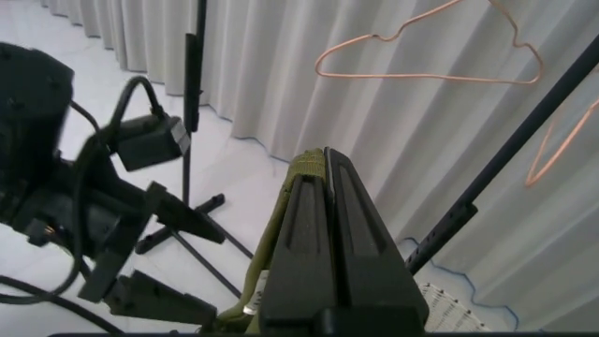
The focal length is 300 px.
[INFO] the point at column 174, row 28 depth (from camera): 63 inches
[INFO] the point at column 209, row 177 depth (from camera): 57 inches
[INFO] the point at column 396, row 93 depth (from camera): 45 inches
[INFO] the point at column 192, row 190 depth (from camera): 53 inches
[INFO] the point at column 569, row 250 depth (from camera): 40 inches
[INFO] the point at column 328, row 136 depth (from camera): 56 inches
